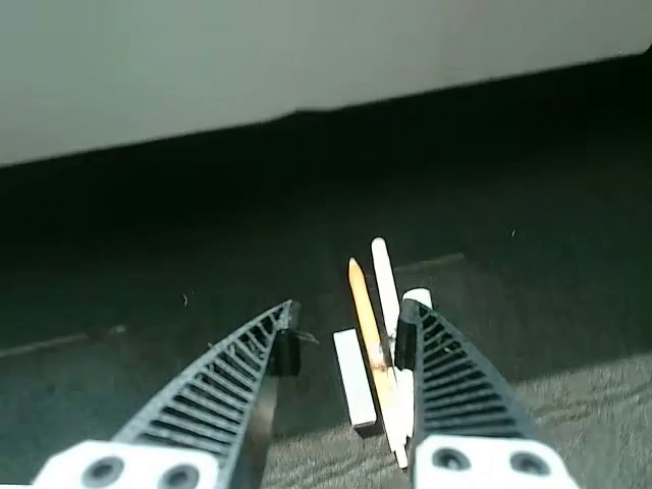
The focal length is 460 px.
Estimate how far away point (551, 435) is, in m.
0.28
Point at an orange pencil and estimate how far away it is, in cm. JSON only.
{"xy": [366, 321], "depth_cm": 32.0}
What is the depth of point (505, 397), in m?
0.09
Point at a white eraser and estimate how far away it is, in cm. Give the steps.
Position in the image: (351, 380)
Edge pixels: (344, 330), (365, 427)
Span in pixels = √((365 − 344)² + (427 − 330)²) = 99 px
Physical span ≈ 6.2 cm
Distance = focal length × physical span ÷ span in pixels = 460 × 6.2 ÷ 99 = 28.8 cm
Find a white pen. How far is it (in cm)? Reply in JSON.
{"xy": [386, 286], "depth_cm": 33.0}
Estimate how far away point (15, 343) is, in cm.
32.9
